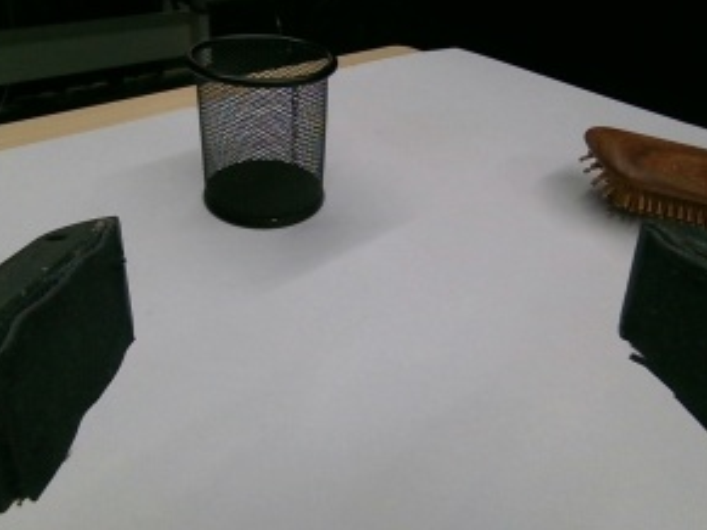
Length of the cup? Answer: around 0.128 m
0.2 m: is the cup wider than that? Answer: nope
For this image, determine the depth of the cup. Answer: around 0.327 m
Please tell me the depth of the wooden brush as seen from the camera. Answer: around 0.352 m
